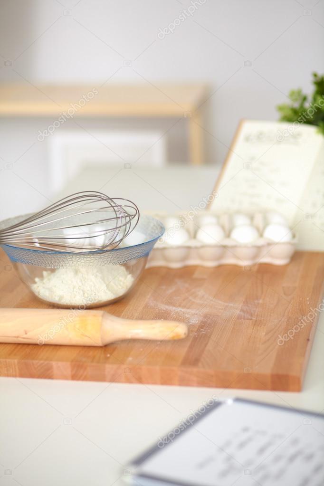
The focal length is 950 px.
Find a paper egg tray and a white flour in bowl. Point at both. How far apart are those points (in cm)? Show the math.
Paper egg tray: at (221, 248), depth ≈ 148.6 cm
White flour in bowl: at (82, 284), depth ≈ 131.2 cm
Difference across the image ≈ 20.7 cm
Depth difference = 148.6 - 131.2 = 17.4 cm
Total distance = sqrt(difference across the image^2 + depth difference^2) = sqrt(20.7^2 + 17.4^2) = 27.0 cm
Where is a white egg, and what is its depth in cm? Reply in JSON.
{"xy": [244, 233], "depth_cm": 148.9}
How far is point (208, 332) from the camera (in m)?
1.272
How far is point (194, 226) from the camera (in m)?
1.535
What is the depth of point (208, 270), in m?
1.486
